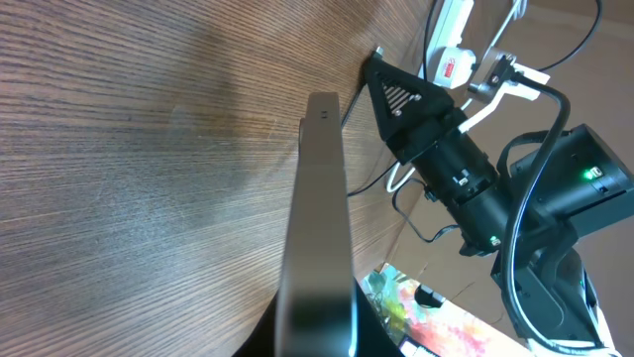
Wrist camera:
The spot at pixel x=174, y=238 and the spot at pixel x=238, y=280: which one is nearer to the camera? spot at pixel x=174, y=238
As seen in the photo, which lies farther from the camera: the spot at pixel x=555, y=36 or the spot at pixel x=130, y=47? spot at pixel x=555, y=36
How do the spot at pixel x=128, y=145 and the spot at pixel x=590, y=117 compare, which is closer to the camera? spot at pixel x=128, y=145
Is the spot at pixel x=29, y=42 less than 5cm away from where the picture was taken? no
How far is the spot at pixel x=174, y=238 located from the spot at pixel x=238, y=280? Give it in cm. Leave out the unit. 11.9
